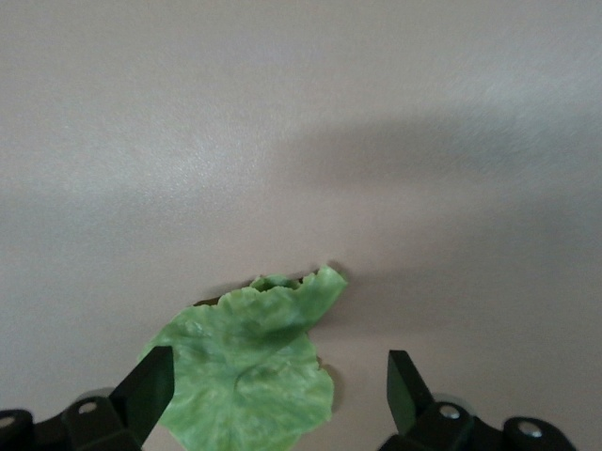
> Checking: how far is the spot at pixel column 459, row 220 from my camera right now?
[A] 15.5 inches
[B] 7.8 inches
B
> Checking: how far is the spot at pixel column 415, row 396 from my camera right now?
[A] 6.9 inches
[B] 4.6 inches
B
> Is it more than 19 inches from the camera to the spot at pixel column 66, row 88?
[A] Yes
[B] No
B
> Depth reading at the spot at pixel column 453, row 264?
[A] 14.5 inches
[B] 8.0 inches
B
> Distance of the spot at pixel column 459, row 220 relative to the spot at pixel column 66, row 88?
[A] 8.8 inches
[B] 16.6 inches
A
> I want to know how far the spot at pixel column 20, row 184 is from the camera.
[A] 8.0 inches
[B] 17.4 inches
A
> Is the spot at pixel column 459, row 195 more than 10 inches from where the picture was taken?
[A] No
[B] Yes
A
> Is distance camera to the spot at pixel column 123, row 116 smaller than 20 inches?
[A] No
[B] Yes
B
